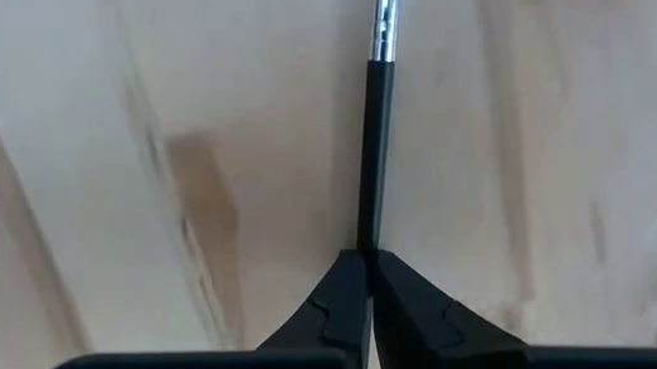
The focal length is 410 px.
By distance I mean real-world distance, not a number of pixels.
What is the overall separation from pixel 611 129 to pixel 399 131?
4.0 cm

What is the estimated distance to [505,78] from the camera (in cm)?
7.3

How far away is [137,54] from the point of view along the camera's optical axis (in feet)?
0.233

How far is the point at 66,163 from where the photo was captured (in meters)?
0.076

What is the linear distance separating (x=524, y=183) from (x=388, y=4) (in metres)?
0.042

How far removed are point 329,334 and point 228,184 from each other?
0.035 meters

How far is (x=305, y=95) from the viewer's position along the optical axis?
7.3 cm

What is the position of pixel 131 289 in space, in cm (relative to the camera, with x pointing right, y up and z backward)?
(-4.0, -2.1, -8.3)

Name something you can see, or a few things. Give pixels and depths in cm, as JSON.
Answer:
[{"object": "thin brush handle", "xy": [373, 144], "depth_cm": 7.6}]

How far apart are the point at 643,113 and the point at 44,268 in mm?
120

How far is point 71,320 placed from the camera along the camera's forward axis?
0.277ft

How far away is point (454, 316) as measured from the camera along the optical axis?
6.1 cm

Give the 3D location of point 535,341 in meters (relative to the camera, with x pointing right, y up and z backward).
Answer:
(0.046, -0.035, -0.088)

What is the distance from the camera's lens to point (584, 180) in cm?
7.8

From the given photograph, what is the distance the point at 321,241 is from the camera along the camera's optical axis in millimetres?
81
